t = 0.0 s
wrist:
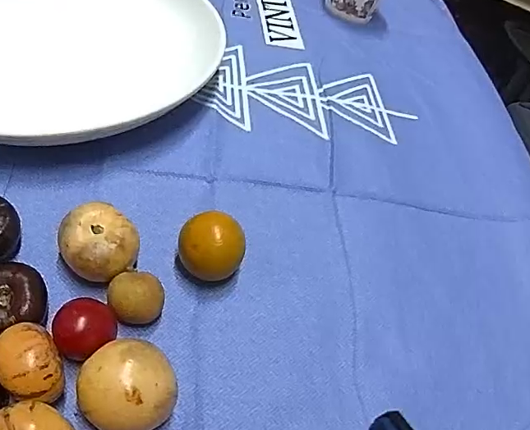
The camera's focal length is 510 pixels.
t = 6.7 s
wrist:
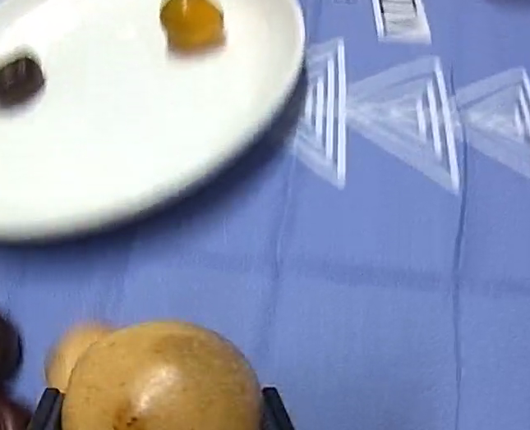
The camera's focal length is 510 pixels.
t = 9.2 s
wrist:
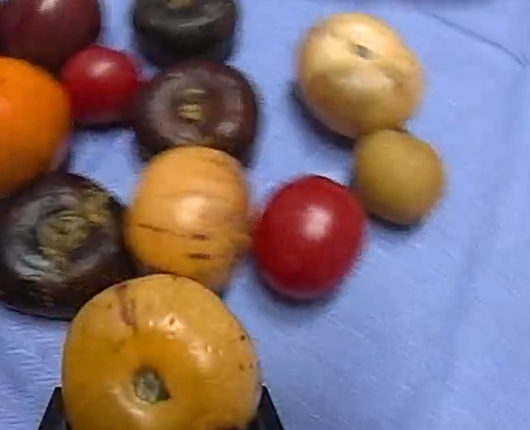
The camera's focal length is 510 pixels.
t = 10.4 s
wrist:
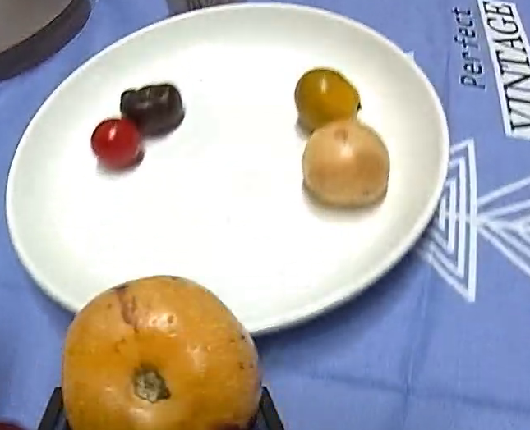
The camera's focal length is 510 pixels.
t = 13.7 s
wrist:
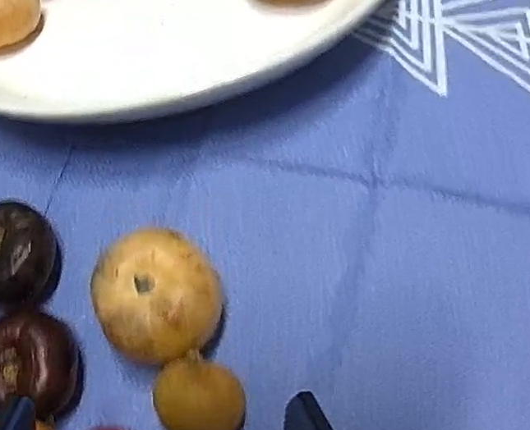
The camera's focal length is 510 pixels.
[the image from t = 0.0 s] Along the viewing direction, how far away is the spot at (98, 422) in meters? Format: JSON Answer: {"estimate_m": 0.197}
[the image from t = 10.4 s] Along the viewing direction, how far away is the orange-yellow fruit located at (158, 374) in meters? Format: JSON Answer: {"estimate_m": 0.091}
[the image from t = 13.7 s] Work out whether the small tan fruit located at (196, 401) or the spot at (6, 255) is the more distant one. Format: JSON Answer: {"estimate": "spot at (6, 255)"}
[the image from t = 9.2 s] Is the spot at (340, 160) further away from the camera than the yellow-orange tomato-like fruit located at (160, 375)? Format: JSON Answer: {"estimate": true}
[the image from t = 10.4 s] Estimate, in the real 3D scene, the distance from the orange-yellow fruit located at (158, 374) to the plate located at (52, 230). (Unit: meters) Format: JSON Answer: {"estimate_m": 0.209}
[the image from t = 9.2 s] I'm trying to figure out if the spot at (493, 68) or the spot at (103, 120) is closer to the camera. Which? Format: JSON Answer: {"estimate": "spot at (103, 120)"}
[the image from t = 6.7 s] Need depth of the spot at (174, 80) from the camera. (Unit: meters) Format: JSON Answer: {"estimate_m": 0.290}
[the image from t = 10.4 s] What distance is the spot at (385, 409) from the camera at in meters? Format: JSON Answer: {"estimate_m": 0.210}
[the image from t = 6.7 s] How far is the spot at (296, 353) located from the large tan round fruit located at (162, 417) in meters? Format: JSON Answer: {"estimate_m": 0.122}
